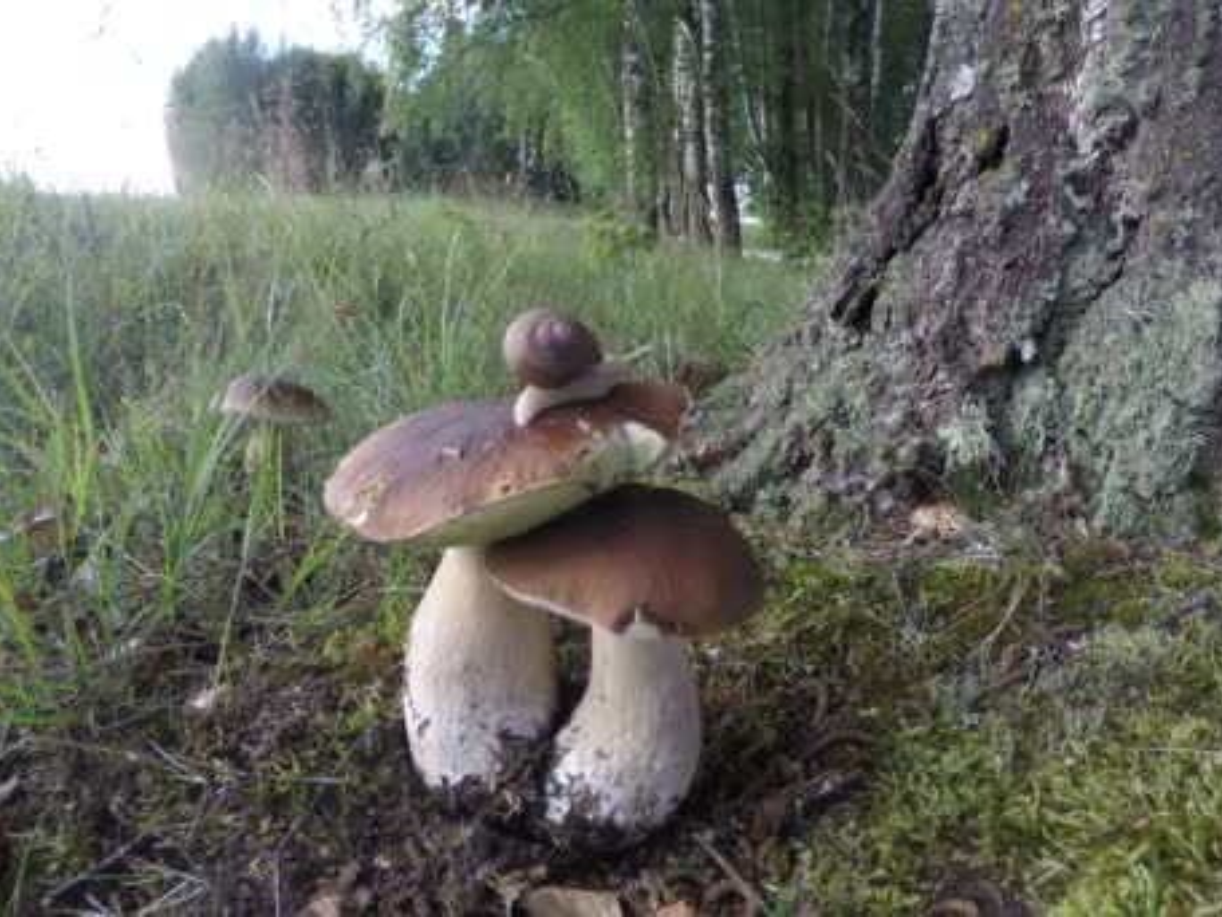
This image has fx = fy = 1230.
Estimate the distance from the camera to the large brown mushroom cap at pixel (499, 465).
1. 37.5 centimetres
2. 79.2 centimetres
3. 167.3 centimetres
1
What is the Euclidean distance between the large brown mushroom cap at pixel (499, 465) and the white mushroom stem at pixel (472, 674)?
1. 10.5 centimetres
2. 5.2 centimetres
1
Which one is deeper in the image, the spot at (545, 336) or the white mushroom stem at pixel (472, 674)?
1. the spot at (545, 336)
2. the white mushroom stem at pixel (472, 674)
2
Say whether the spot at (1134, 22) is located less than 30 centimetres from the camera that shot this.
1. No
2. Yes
1
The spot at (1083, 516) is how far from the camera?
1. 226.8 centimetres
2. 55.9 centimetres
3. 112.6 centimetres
2
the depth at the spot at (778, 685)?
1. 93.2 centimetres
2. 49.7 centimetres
2
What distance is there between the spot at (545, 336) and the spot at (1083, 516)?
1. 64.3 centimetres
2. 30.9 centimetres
2
